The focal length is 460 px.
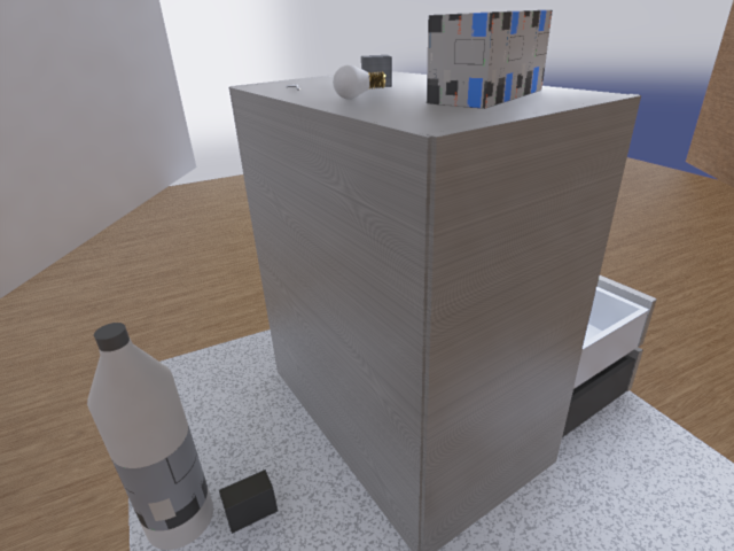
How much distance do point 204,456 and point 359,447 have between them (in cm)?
26.4

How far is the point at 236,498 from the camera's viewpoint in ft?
1.950

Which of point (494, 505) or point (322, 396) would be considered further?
point (322, 396)

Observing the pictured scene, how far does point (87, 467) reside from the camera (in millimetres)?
1716

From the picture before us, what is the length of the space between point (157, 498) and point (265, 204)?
392 mm

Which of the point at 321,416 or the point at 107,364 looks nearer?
the point at 107,364

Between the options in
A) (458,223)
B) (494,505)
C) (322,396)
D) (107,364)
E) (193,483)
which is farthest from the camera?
(322,396)

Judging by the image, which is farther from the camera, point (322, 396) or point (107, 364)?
point (322, 396)

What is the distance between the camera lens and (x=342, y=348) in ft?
1.872

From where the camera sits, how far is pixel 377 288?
0.448 m

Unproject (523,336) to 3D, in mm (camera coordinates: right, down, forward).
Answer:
(166, 65, 490)

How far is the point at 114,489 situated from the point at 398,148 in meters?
1.786

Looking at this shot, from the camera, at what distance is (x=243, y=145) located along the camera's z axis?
0.656 metres

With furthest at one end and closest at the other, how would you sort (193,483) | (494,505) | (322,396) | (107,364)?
1. (322,396)
2. (494,505)
3. (193,483)
4. (107,364)

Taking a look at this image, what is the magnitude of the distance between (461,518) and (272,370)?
44.9 centimetres

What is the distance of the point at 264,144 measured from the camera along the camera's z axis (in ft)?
1.927

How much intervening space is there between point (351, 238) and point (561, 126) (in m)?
0.213

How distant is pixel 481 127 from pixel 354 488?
20.84 inches

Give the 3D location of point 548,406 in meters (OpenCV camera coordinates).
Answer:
(0.233, 0.169, 0.593)

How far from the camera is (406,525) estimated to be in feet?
1.855

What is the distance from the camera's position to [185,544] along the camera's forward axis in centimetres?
59.4

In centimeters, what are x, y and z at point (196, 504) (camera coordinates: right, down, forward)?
(-21.6, 29.0, 58.7)

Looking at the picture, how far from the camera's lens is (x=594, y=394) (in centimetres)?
71.2
